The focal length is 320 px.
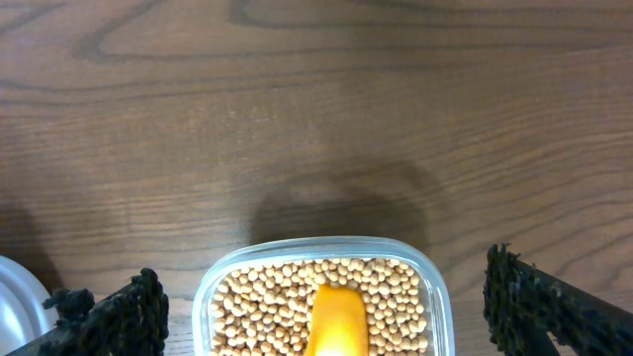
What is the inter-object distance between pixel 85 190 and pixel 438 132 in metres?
0.306

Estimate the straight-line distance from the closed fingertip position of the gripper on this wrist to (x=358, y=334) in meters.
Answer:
0.117

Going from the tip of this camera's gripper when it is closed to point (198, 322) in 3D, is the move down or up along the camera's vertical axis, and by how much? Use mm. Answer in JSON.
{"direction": "down", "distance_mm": 57}

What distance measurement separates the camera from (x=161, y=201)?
27.5cm

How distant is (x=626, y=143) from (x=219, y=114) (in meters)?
0.329

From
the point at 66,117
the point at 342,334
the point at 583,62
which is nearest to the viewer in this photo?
the point at 342,334

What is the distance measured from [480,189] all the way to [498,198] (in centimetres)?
1.7

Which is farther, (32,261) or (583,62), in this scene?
(32,261)

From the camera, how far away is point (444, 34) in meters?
0.257

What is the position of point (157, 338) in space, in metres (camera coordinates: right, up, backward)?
(-0.045, -0.047, -0.093)

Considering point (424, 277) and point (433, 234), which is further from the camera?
point (433, 234)

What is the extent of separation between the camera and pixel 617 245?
0.837 ft

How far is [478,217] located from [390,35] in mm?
164

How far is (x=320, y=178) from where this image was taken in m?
0.267

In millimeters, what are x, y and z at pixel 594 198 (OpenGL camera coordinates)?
(226, -18, -255)

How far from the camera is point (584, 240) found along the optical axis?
0.256 meters

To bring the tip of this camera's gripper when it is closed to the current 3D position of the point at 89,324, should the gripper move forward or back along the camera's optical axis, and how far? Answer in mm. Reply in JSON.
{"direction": "back", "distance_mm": 27}

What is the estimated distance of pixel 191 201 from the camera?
0.274 m

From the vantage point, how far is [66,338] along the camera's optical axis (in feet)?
0.208

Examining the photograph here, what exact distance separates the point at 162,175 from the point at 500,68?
293 millimetres

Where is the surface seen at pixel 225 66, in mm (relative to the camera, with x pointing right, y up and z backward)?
(-74, 92, -268)

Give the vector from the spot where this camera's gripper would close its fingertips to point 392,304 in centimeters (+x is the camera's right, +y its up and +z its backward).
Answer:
(5.2, -4.9, -11.5)

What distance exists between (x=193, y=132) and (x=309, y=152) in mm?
100

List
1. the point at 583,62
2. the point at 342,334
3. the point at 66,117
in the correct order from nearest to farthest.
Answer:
the point at 342,334
the point at 583,62
the point at 66,117

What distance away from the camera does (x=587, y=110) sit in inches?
9.94

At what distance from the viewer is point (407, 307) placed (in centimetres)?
20.9
